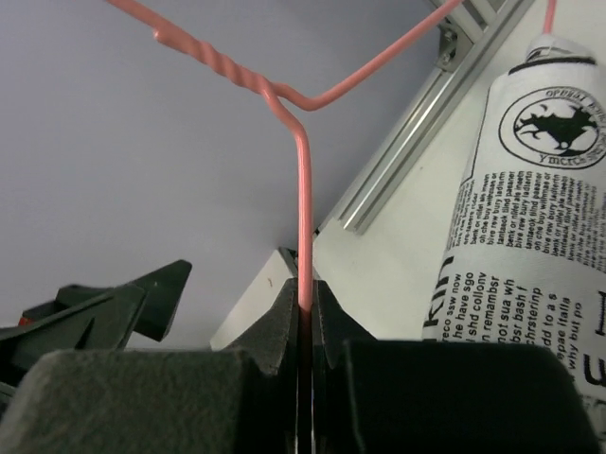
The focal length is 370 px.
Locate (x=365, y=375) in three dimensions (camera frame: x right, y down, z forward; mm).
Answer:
(5, 13, 33)

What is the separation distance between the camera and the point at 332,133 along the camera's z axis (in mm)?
577

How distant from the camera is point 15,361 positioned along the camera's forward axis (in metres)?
0.21

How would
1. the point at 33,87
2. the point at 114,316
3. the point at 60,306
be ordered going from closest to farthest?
the point at 114,316, the point at 60,306, the point at 33,87

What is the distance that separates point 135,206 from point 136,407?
0.54m

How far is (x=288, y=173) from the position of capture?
59.1cm

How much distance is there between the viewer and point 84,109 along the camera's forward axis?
1.376 ft

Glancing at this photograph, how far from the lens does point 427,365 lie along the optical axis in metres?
0.03

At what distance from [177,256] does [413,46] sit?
0.49m

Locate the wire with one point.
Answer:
(303,189)

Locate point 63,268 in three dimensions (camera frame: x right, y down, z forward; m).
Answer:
(-0.356, 0.057, 0.539)

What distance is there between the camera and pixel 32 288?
0.54 metres

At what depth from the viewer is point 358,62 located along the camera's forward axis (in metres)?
0.52

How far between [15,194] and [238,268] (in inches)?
13.62

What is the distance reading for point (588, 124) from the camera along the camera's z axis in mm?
181

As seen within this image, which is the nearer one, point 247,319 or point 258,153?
point 258,153

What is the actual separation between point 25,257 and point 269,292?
369 mm

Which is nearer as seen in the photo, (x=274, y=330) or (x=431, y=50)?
(x=274, y=330)

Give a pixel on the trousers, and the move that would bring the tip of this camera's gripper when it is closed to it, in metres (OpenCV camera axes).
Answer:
(530, 236), offset (0.100, -0.020, 0.014)
